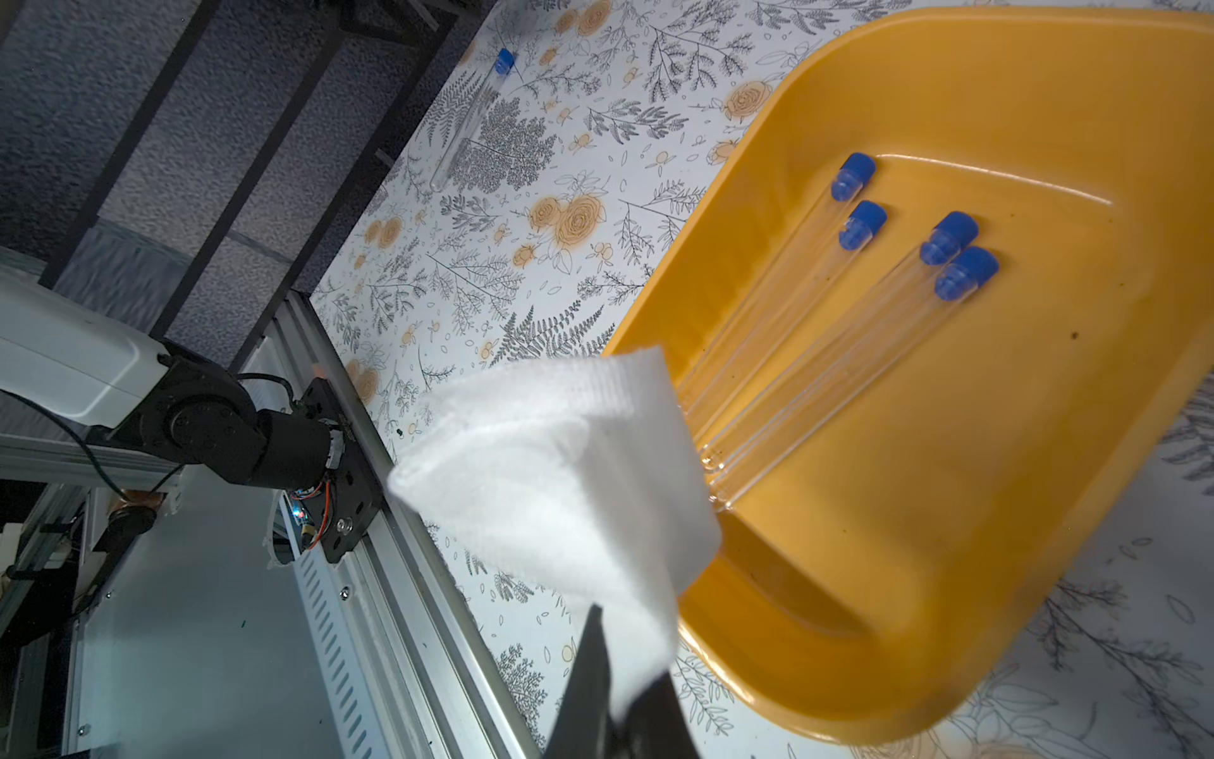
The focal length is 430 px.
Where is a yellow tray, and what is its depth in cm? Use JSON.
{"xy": [908, 536], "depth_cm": 17.9}
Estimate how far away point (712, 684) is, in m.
0.20
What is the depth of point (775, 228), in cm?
23.5
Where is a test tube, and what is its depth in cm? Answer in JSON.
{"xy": [803, 272], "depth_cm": 23.0}
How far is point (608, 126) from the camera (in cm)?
35.3
